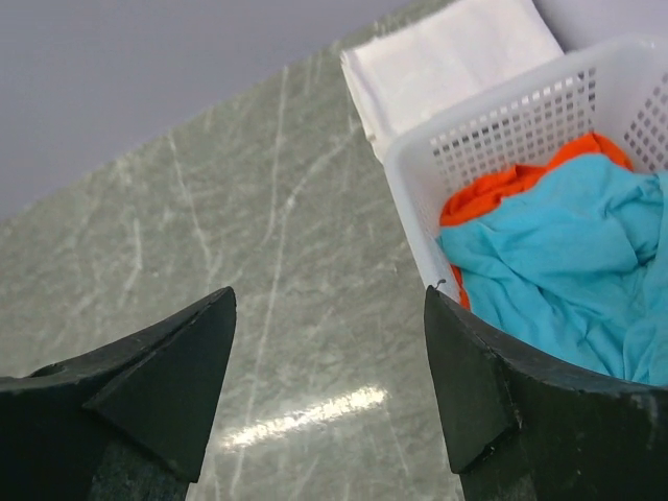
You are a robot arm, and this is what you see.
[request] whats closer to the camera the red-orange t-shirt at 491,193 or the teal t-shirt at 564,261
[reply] The teal t-shirt.
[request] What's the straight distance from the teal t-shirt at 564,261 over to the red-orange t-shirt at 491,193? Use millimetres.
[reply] 115 millimetres.
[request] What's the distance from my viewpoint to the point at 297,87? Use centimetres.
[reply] 65.5 centimetres.
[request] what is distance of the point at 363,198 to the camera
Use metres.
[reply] 0.521 metres.
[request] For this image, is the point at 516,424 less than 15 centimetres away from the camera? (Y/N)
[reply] Y.
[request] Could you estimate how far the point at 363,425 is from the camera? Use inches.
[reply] 16.2 inches.
